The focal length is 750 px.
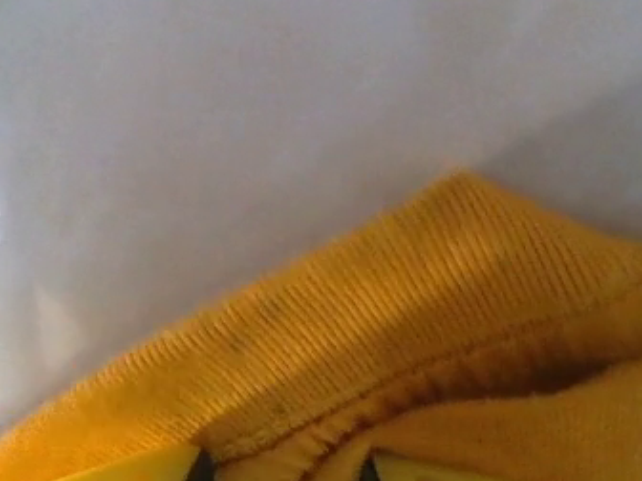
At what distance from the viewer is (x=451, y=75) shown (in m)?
0.077

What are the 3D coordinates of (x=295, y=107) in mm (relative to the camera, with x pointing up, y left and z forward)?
(14, 3, 78)

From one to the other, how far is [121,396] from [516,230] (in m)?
0.049

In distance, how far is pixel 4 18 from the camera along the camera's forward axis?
0.234ft

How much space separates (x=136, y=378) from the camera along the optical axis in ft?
0.285

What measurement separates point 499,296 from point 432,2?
3.3 cm

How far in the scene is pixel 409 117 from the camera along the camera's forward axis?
3.11 inches

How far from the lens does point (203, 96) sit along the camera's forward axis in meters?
0.076

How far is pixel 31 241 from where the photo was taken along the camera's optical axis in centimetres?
8.1

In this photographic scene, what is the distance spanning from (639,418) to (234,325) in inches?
1.87

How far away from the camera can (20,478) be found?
0.090 metres

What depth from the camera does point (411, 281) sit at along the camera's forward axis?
84 mm

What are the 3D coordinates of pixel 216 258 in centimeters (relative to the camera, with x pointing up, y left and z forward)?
(-0.2, 1.2, 8.4)

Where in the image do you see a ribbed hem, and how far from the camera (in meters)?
[444,317], 0.086 meters

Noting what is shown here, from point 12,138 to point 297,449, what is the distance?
4.9 centimetres
